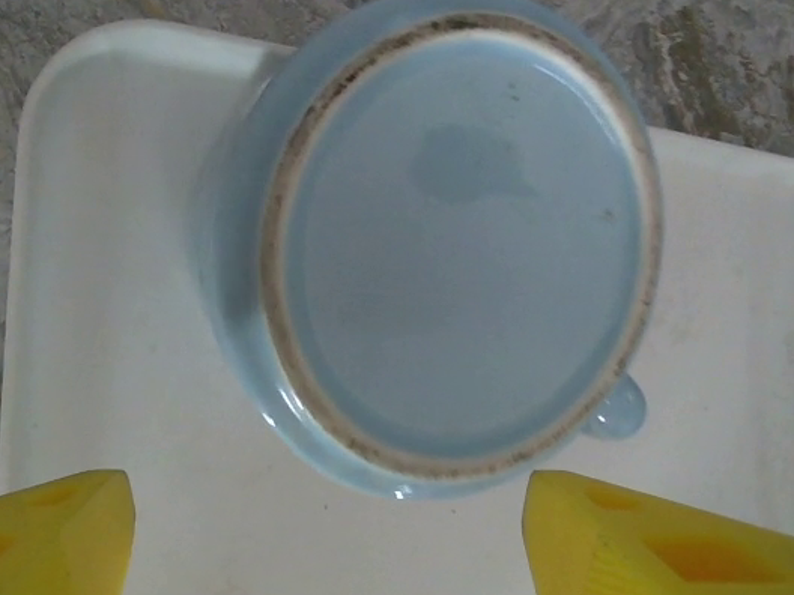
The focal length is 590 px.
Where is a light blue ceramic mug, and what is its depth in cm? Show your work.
Pixel: (427, 239)
Endpoints: (352, 12), (515, 467)
Size in the image = √((515 - 352)² + (467 - 12)²) = 483 px
Real size ≈ 9.5 cm
Distance from the camera = focal length · real size / size in the image = 590 · 9.5 / 483 = 11.6 cm
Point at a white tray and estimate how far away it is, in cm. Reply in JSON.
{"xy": [257, 552], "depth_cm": 19.9}
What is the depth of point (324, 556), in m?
0.207
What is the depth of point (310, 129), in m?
0.097
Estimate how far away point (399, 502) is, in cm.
21.5
